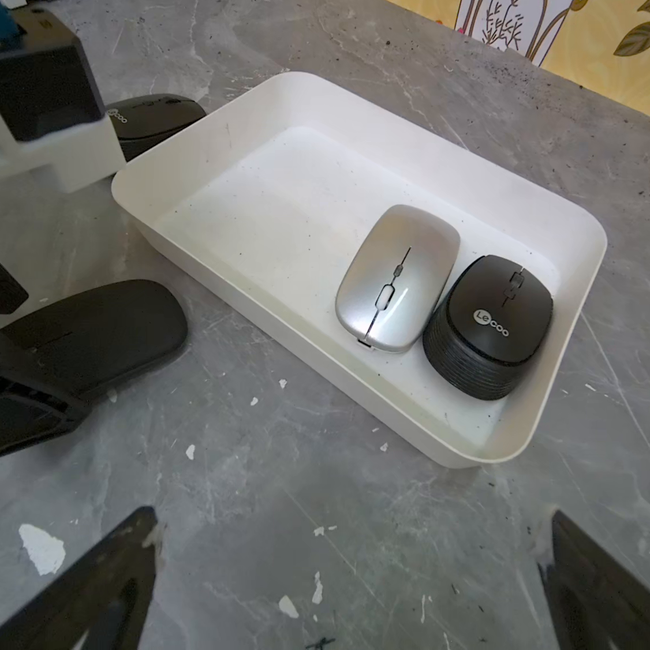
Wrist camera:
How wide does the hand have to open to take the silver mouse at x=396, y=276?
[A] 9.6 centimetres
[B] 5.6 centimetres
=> [B] 5.6 centimetres
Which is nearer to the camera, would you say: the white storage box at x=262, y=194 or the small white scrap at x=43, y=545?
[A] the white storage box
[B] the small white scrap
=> [B] the small white scrap
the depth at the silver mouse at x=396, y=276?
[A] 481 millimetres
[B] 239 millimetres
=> [B] 239 millimetres
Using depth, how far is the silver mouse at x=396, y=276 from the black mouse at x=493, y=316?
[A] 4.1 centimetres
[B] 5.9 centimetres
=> [B] 5.9 centimetres
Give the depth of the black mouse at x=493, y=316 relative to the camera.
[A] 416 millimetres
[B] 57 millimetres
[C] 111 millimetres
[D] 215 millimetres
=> [D] 215 millimetres
